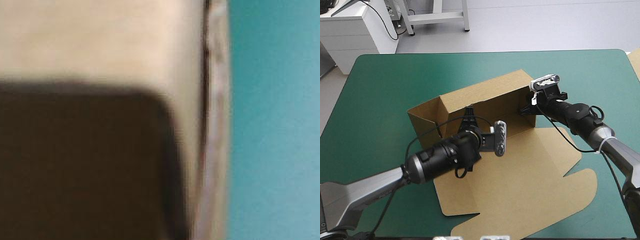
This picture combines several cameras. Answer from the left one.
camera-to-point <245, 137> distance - 29 cm.
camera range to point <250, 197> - 26 cm.
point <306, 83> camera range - 31 cm.
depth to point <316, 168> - 27 cm.
